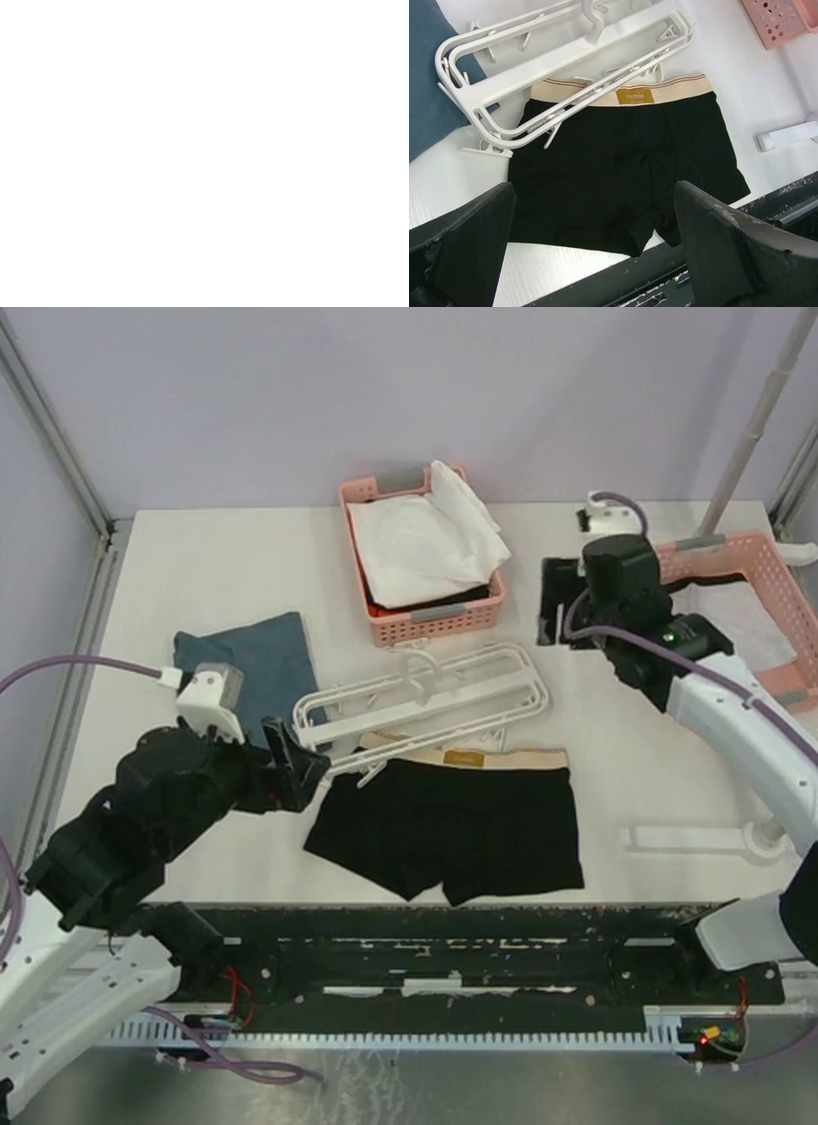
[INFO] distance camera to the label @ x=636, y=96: 0.43 meters
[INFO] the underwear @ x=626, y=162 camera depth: 0.40 meters
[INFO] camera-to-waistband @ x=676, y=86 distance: 0.47 meters
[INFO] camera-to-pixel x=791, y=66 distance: 0.61 meters
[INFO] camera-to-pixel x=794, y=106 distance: 0.59 meters
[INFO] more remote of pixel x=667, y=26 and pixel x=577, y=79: pixel x=667, y=26
